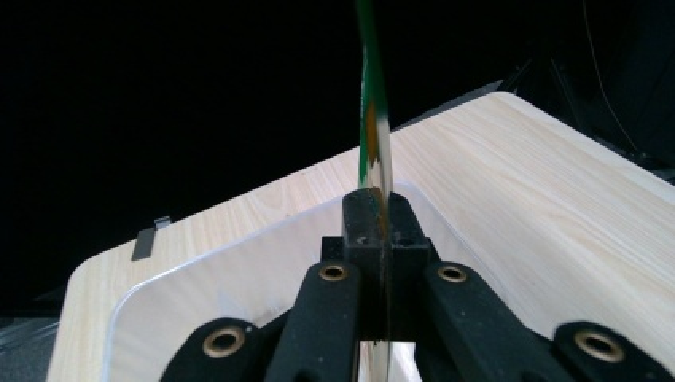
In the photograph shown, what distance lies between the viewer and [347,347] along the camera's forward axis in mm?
53

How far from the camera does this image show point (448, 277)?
7.0 cm

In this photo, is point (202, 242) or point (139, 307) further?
point (202, 242)

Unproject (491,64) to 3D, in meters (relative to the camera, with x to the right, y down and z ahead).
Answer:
(0.504, -0.416, 1.118)

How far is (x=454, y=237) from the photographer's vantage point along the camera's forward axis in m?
0.232

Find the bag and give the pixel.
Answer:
(371, 120)

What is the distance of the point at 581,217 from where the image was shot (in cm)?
32.3

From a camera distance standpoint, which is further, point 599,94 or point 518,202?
point 599,94

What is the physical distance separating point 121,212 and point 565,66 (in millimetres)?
1460

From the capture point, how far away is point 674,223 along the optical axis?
11.88 inches

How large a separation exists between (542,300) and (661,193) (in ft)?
0.564

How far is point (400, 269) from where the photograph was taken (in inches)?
3.00

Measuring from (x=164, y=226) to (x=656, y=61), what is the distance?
4.301ft

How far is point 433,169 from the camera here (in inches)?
15.86

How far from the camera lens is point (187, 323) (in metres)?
0.283

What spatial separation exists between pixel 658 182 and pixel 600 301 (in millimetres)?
157

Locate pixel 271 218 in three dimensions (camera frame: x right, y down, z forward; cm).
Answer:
(-7.4, 3.1, 39.7)

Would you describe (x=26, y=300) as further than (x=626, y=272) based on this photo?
Yes
